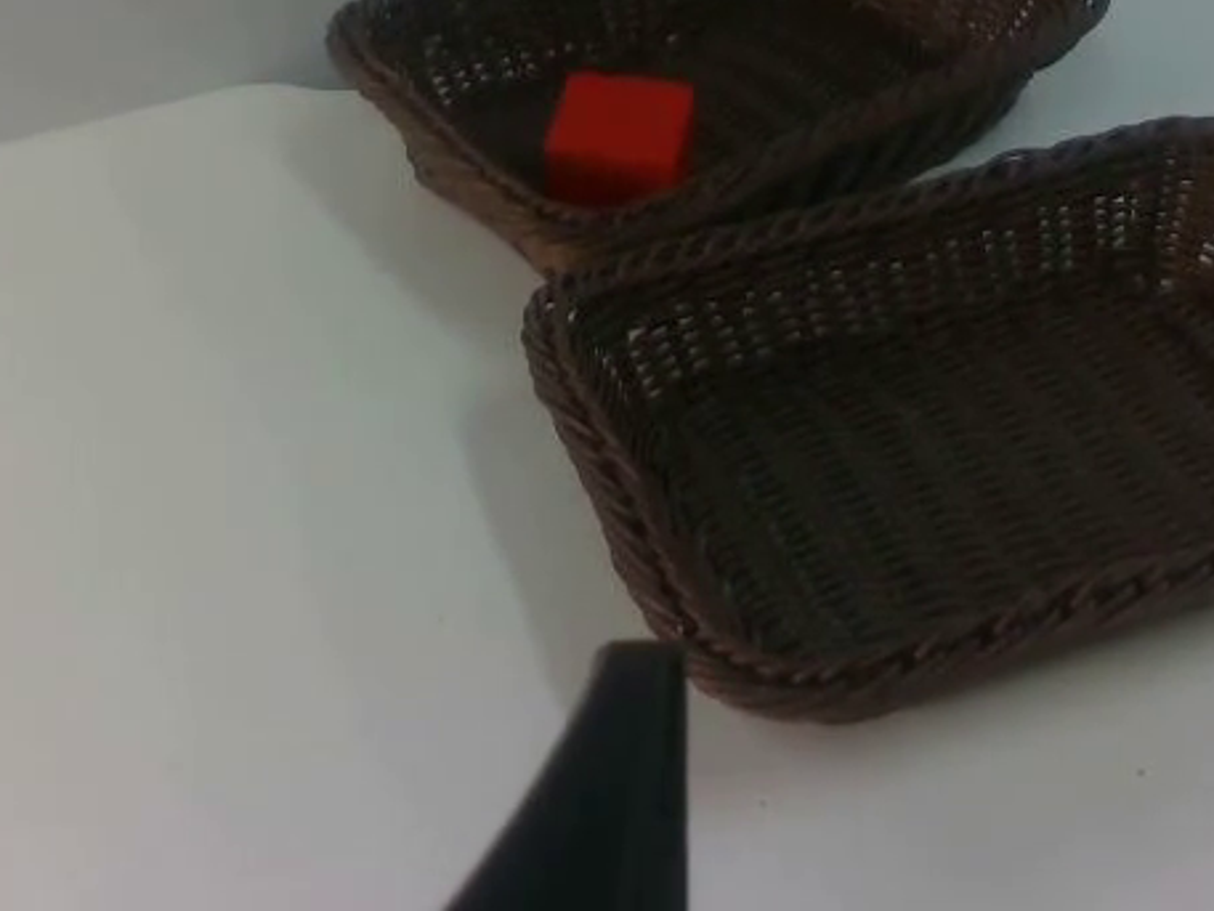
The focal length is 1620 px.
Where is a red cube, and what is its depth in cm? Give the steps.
Position in the image: (617, 139)
Endpoints: (549, 134), (686, 148)
Size in the image = √((686 − 549)² + (148 − 134)²) = 138 px
True size ≈ 5.1 cm
Depth = focal length × true size ÷ size in the image = 1620 × 5.1 ÷ 138 = 59.9 cm
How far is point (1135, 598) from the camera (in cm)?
44.9
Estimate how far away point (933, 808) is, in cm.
46.8
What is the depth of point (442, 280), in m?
0.647
